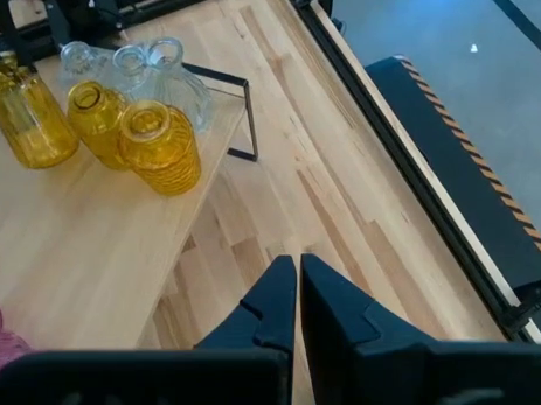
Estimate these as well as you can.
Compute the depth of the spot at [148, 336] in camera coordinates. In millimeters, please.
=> Roughly 494 mm.
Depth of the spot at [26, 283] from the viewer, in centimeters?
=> Its depth is about 37.7 cm.
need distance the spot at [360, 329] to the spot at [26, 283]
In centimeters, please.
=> ~41.4 cm
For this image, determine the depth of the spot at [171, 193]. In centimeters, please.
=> It's about 40.0 cm away.
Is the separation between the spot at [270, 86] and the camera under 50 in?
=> Yes.
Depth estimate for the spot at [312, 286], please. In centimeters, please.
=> I'd say 8.3 cm.
